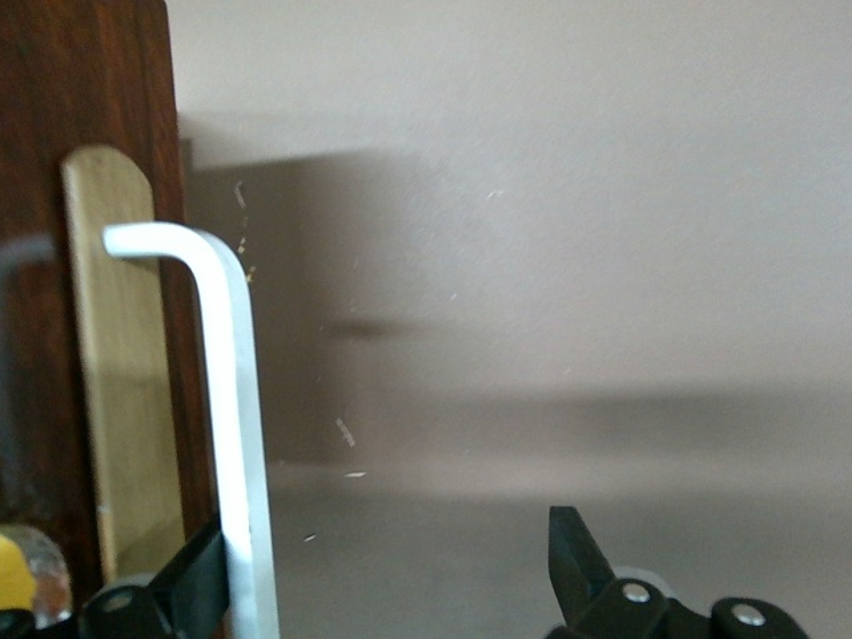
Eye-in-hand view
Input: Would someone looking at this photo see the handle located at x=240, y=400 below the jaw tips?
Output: no
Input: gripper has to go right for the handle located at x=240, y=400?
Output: no
